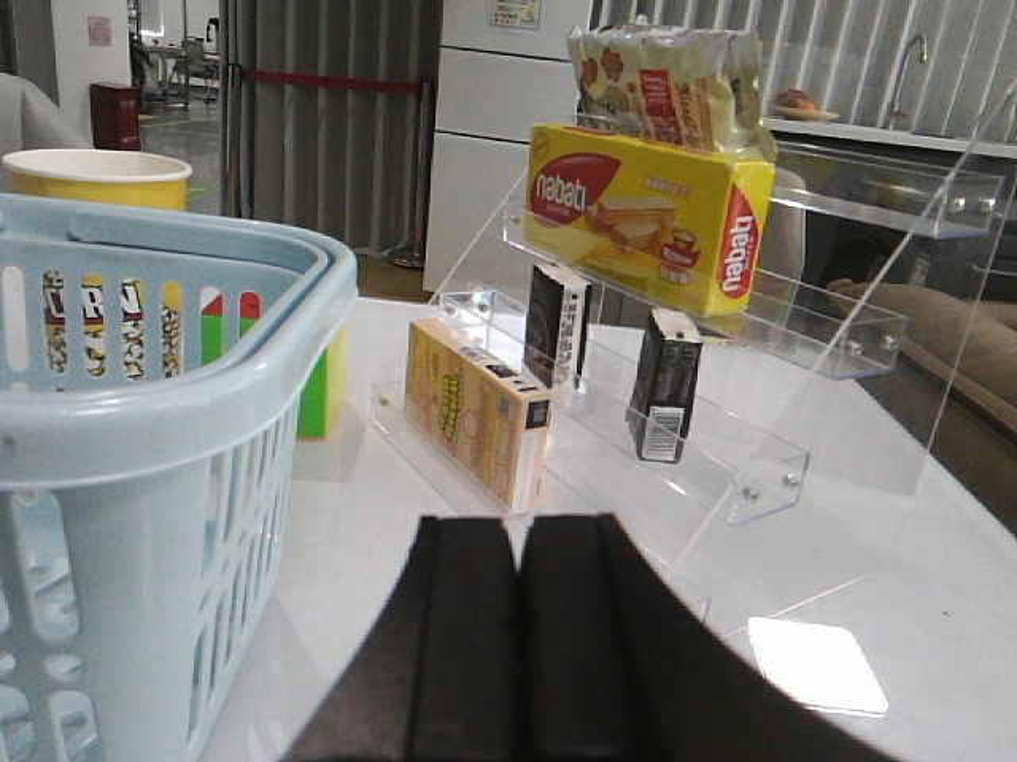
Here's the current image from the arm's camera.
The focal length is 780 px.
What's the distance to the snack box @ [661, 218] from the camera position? 47.9 cm
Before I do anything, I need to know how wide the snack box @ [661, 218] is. 9.2 cm
